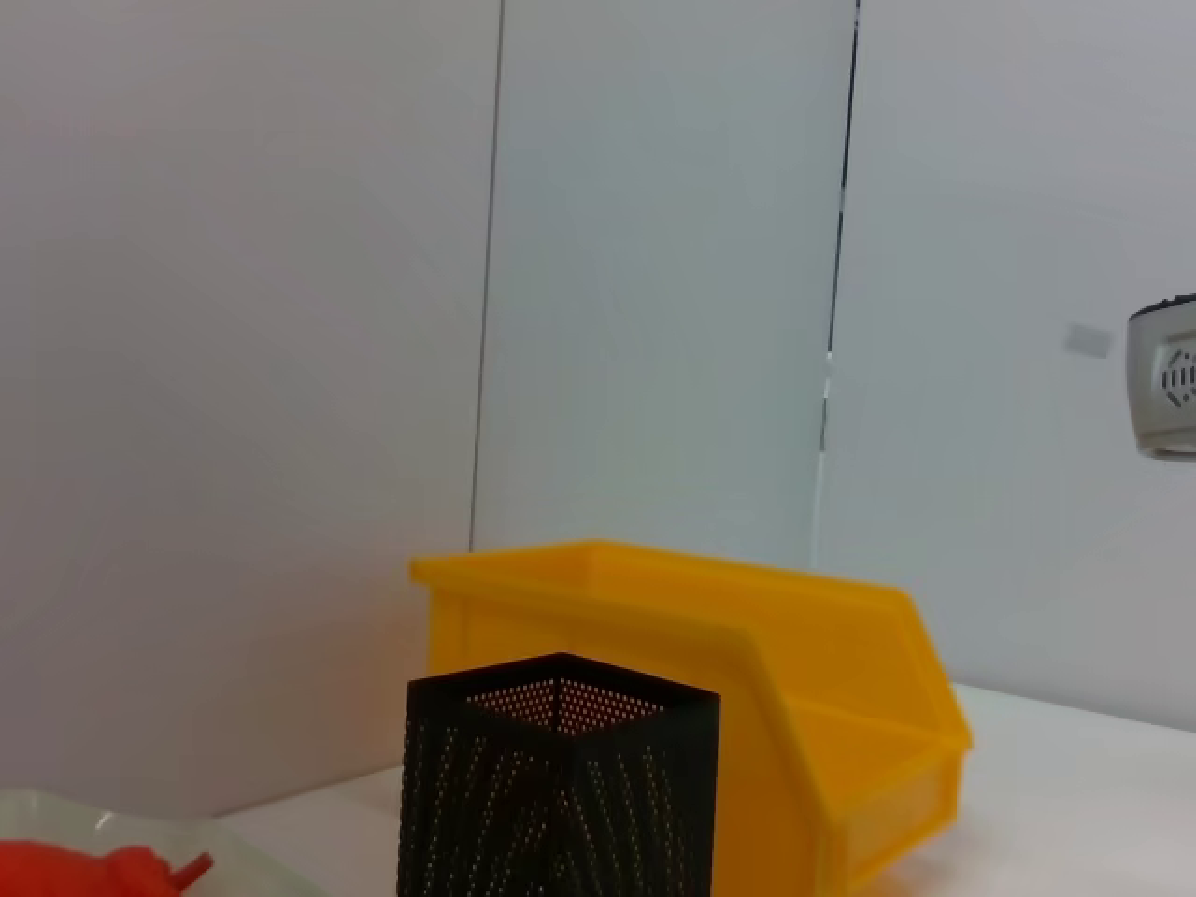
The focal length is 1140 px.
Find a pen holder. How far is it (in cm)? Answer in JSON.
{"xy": [557, 783], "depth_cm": 31.0}
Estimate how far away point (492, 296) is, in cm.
61.8
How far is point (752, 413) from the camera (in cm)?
83.8
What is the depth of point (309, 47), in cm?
51.3
